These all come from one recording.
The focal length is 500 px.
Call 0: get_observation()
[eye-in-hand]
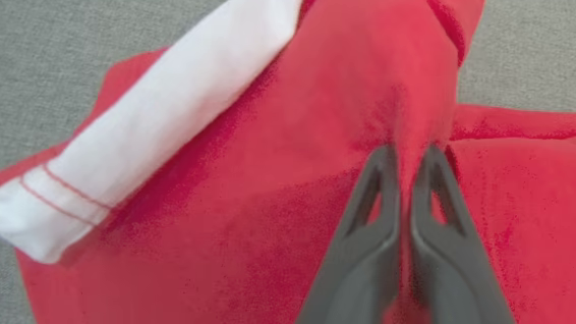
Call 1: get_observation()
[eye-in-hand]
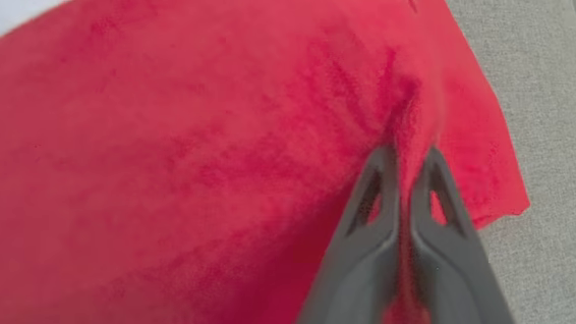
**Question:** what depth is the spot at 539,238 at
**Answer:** Approximately 0.273 meters

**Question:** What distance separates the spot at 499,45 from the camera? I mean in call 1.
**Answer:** Approximately 0.293 meters

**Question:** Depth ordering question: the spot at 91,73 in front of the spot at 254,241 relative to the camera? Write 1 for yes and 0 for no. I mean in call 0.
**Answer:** 0

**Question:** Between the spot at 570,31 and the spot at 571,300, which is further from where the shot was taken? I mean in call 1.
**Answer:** The spot at 570,31

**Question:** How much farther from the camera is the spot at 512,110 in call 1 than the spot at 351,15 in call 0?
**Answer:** 0.168 meters

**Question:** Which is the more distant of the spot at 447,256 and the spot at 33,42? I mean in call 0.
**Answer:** The spot at 33,42

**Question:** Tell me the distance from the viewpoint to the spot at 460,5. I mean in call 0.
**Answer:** Approximately 0.116 meters

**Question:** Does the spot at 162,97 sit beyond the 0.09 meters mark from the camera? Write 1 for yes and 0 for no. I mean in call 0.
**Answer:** 1

